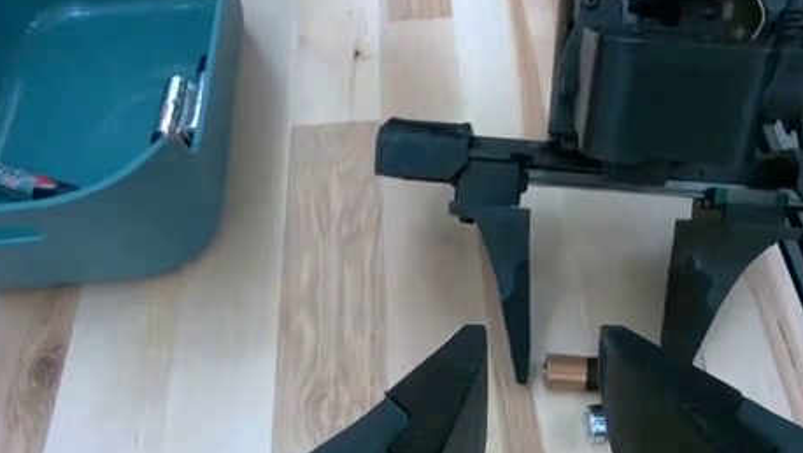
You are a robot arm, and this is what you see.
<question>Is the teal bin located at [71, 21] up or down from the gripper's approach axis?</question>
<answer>Up</answer>
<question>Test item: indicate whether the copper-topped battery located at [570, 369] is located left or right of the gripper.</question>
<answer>Right</answer>
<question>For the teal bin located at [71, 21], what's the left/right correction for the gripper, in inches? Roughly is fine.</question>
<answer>Left: 10 in</answer>
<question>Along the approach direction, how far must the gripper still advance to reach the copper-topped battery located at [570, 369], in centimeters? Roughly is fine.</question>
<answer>Roughly 11 cm</answer>
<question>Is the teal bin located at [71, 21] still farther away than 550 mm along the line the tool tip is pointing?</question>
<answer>No</answer>
